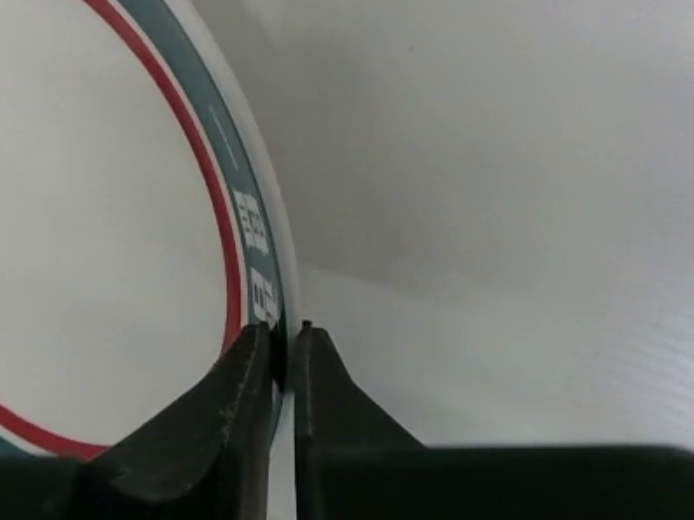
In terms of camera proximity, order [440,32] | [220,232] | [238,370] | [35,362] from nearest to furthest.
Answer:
[238,370], [440,32], [220,232], [35,362]

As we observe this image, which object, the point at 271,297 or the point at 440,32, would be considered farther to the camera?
the point at 271,297

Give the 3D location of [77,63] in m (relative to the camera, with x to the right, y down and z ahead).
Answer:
(-0.063, -0.046, 0.155)

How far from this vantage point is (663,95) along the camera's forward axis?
0.412ft

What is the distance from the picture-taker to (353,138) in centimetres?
15.2

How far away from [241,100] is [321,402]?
0.077 m

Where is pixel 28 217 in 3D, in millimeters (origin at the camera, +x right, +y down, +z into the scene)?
(-86, -12, 181)

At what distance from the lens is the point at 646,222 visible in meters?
0.135

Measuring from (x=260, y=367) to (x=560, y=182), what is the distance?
7.1 cm

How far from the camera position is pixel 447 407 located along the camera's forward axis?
16.8 cm

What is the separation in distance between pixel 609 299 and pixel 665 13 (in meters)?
0.056

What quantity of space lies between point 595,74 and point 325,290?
78 mm

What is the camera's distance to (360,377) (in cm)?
17.4

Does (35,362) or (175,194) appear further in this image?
(35,362)

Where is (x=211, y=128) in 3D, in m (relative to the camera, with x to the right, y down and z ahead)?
(-0.030, -0.029, 0.148)

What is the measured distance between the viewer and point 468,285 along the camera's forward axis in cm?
15.4

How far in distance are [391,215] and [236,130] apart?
0.039m

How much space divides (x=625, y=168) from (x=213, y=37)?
3.49 inches

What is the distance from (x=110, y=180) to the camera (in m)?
0.165

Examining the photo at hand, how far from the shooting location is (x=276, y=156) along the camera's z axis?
0.161 meters

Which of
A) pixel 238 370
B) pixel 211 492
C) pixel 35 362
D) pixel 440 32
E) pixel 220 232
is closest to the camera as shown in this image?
pixel 211 492

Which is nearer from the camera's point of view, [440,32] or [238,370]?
[238,370]

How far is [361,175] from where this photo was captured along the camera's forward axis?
0.154 meters
